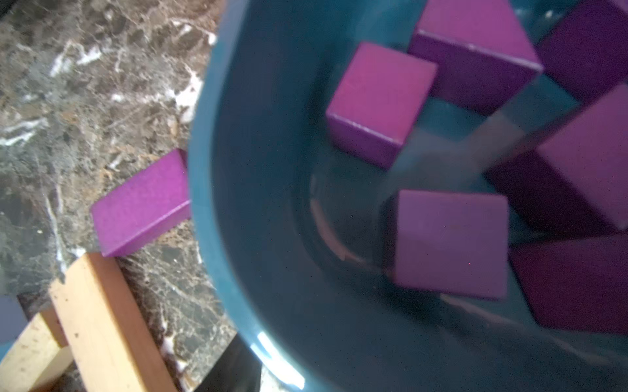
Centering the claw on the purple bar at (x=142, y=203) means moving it nine centimetres left and four centimetres up.
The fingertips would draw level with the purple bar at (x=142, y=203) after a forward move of four centimetres.
